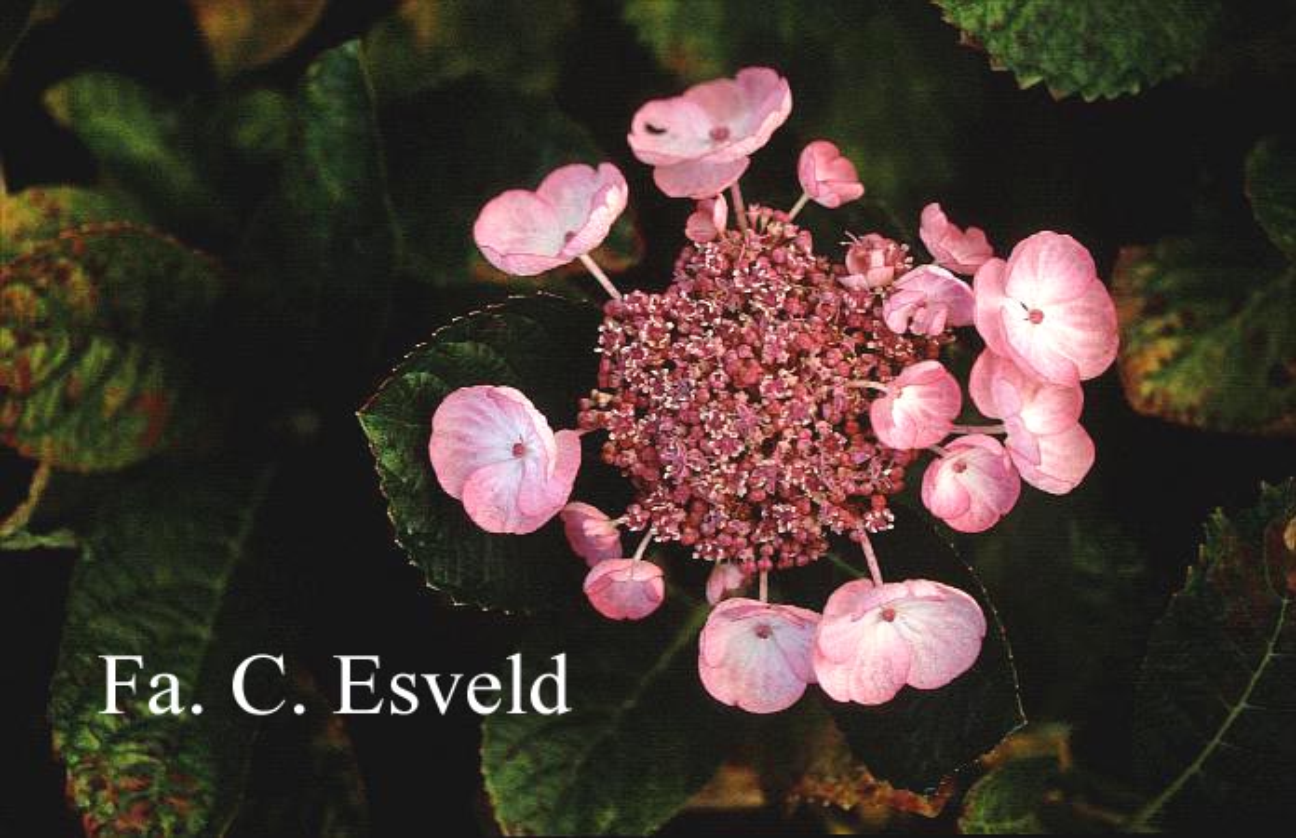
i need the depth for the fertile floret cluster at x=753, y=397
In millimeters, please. 441 mm
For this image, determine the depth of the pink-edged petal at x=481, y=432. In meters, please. 0.443 m
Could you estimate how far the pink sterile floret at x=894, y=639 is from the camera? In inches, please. 17.3 in
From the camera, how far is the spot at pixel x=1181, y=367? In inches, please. 21.4 in
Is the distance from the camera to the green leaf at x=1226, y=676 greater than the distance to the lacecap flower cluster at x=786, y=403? yes
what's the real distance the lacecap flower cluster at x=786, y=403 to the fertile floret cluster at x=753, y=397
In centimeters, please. 0.9 cm
